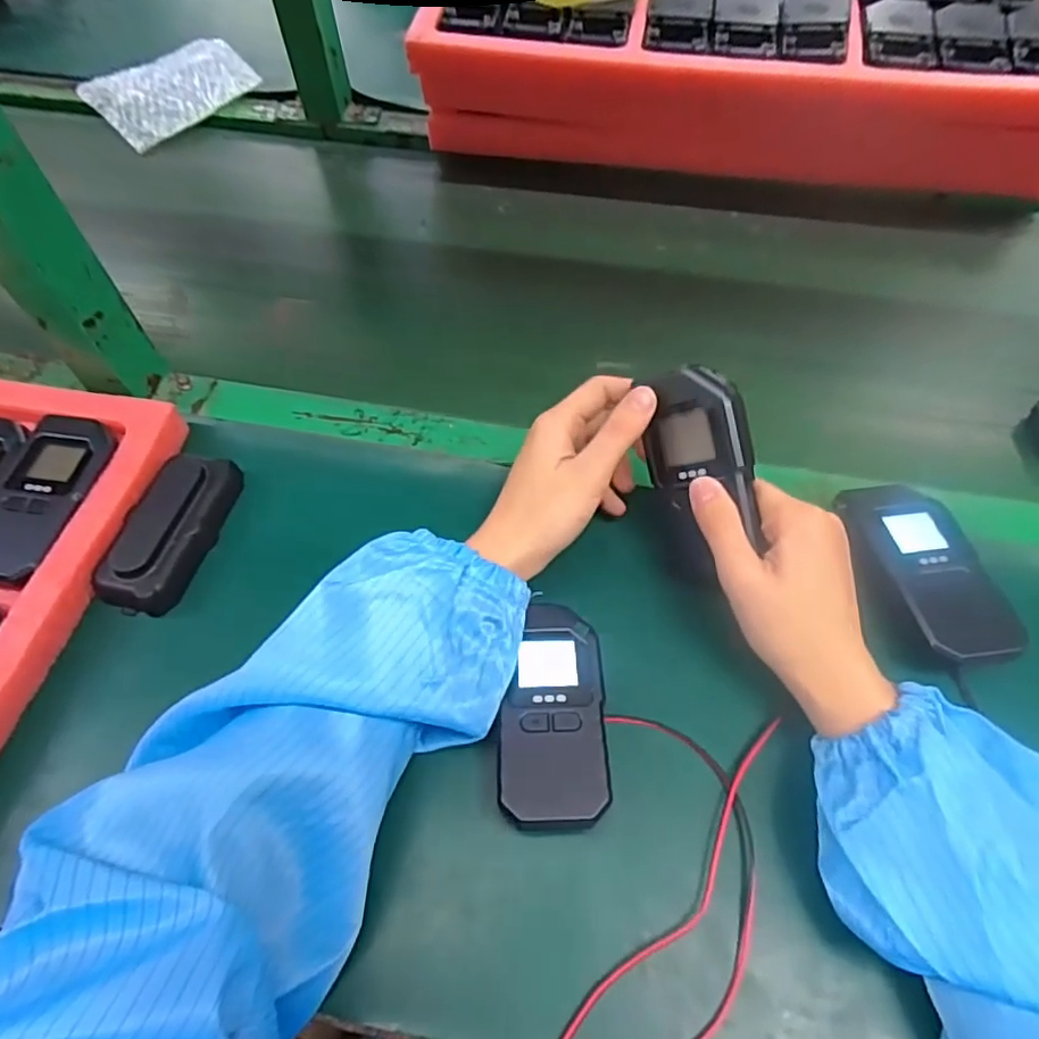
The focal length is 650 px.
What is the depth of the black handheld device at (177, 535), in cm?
41.1
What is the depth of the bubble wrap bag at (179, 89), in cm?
71.6
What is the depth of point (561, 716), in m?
0.327
